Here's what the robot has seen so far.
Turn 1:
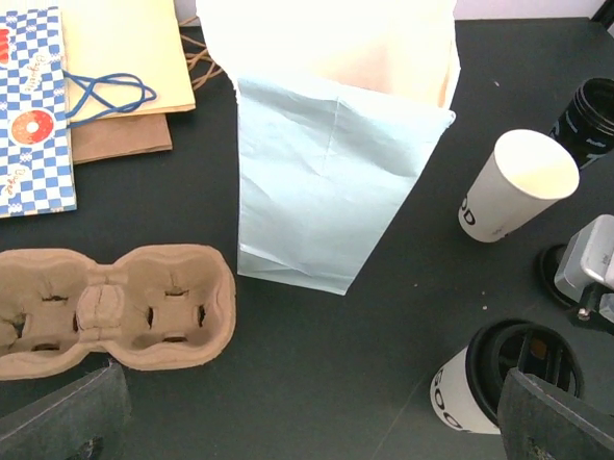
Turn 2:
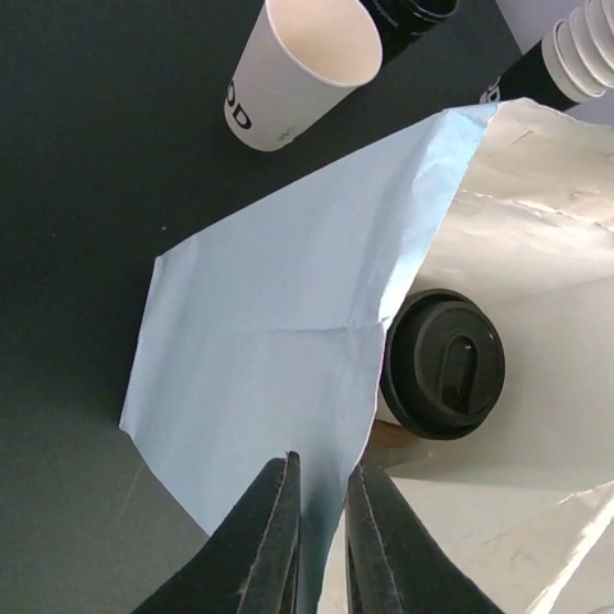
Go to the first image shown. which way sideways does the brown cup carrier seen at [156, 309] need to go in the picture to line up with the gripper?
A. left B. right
B
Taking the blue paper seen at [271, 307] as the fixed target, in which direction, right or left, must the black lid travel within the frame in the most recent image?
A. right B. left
B
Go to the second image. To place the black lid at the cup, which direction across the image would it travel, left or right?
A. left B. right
A
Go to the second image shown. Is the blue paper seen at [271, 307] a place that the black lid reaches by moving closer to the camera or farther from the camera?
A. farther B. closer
B
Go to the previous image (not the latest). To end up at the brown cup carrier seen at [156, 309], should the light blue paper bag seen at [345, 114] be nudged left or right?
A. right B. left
B
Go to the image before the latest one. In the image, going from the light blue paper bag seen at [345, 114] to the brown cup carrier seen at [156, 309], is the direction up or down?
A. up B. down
B
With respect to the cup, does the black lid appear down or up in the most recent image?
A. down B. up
A
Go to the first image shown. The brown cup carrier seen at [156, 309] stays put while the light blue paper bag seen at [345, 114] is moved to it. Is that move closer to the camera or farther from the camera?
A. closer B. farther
B
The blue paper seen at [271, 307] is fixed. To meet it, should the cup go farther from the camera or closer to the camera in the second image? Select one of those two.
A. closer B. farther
A
